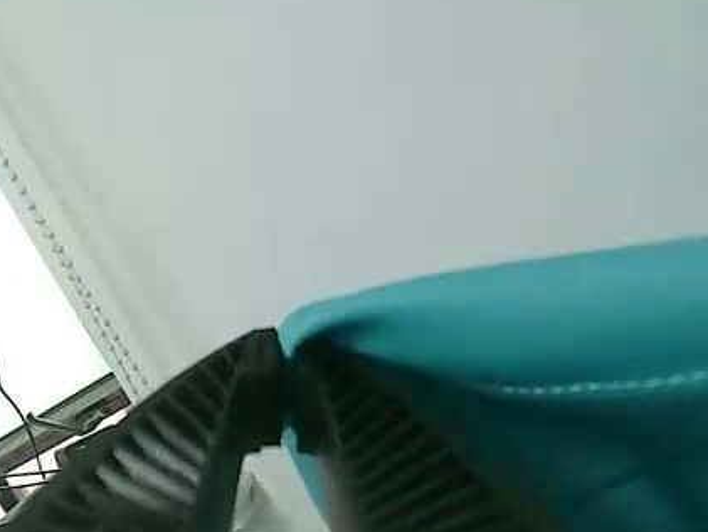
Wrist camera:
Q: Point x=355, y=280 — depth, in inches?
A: 21.7 in
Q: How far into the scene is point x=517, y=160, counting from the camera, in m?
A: 0.488 m
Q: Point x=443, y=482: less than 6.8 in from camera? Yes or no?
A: Yes
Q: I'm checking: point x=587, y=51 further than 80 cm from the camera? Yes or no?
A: No
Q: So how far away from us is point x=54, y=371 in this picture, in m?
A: 1.554 m
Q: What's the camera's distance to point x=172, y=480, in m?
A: 0.094 m
